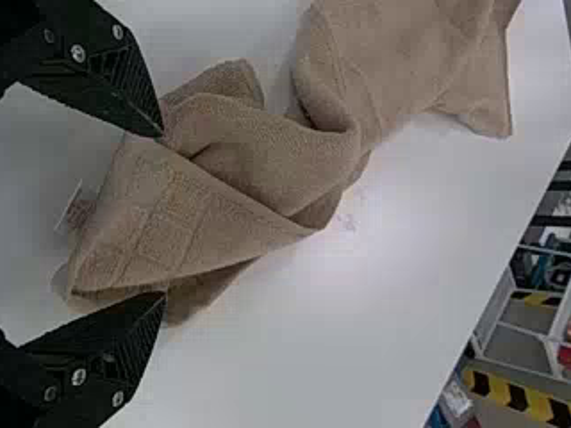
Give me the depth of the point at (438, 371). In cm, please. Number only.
50.0
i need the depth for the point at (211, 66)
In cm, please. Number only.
30.5
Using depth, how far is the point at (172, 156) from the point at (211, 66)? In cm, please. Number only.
9.8
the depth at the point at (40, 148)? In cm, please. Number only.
24.5
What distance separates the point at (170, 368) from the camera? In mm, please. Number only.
297
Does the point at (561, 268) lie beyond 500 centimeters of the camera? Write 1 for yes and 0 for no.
0
